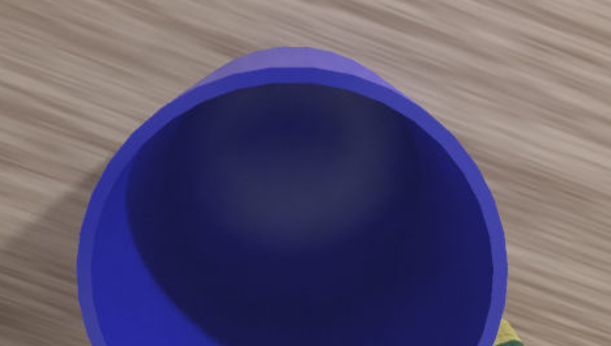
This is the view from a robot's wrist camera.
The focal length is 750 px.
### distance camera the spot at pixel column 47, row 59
Around 23.8 cm.

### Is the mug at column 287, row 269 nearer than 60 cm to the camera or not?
yes

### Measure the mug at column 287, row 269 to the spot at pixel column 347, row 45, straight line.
approx 7.6 cm

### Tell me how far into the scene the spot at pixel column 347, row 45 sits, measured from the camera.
The depth is 23.9 cm.

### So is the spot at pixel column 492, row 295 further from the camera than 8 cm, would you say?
yes

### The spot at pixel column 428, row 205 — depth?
About 23.0 cm from the camera.

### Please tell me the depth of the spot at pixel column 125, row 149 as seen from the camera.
Approximately 14.9 cm.

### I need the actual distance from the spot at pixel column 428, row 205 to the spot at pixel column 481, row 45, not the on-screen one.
About 5.4 cm.

